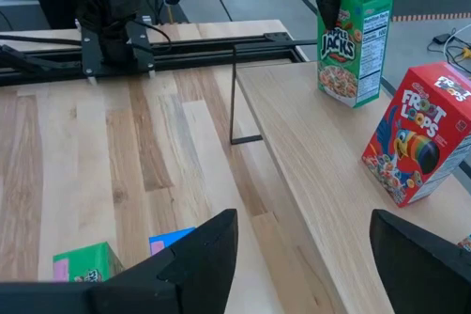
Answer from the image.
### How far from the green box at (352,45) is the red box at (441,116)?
roughly 141 mm

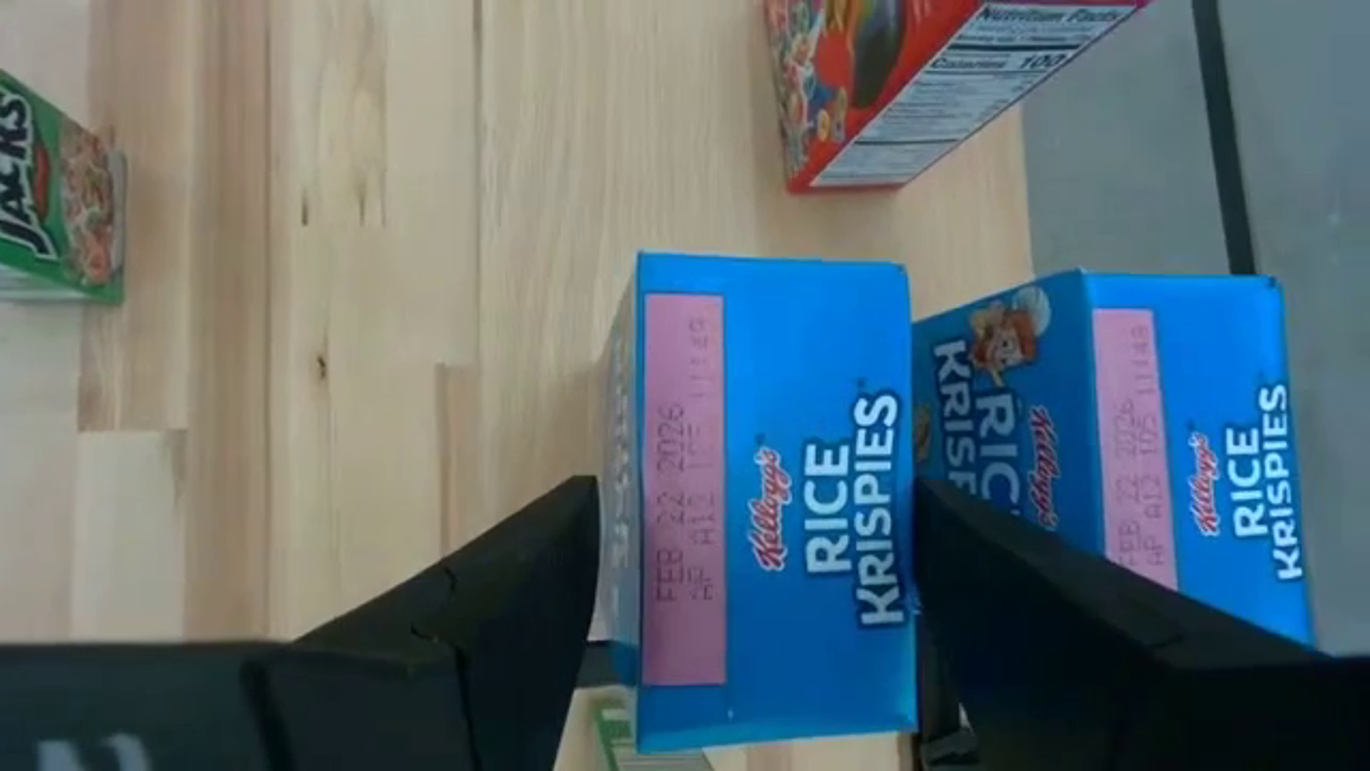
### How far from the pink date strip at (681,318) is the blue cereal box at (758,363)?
roughly 13 mm

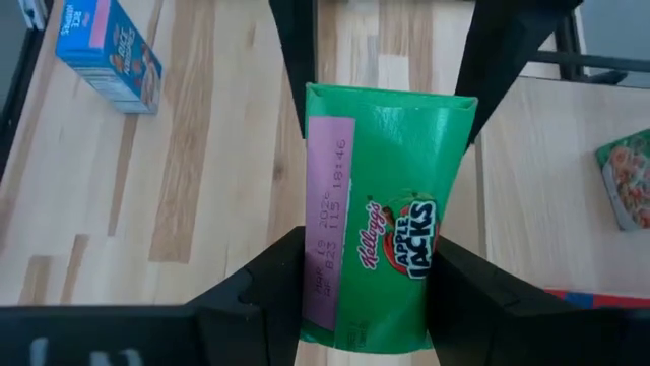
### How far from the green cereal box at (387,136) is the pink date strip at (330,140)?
roughly 14 mm

